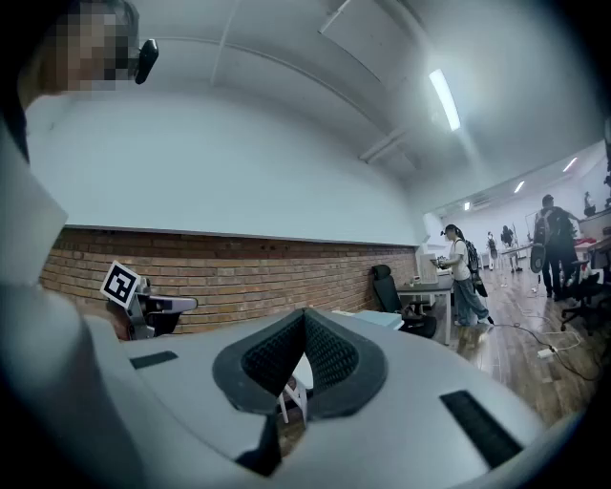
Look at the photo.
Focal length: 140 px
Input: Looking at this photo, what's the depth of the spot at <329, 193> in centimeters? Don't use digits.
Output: one hundred thirty-eight centimetres
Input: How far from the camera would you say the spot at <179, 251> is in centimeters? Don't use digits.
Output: seventy-three centimetres
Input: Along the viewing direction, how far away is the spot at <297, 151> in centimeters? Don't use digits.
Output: one hundred twenty-eight centimetres
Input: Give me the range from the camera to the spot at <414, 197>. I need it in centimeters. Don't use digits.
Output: two hundred seventy-three centimetres
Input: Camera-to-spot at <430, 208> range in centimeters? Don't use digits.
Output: two hundred forty-five centimetres
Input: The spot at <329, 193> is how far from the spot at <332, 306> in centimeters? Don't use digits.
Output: one hundred seven centimetres
